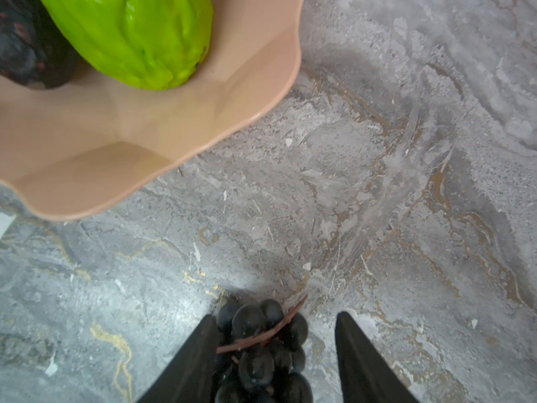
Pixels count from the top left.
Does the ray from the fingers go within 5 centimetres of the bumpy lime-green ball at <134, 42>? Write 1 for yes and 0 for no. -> 0
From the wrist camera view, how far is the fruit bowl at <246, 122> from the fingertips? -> Approximately 8.1 centimetres.
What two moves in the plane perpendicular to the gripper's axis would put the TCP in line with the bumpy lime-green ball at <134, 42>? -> Left 6.1 centimetres / up 10.0 centimetres.
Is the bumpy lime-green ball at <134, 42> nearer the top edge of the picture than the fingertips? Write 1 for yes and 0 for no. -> 1.
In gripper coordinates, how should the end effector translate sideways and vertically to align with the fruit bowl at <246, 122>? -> Left 1.1 centimetres / up 7.0 centimetres.
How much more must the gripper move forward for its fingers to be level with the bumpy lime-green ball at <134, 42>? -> Approximately 5.9 centimetres.
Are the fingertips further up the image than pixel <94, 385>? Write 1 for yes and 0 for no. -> 1.
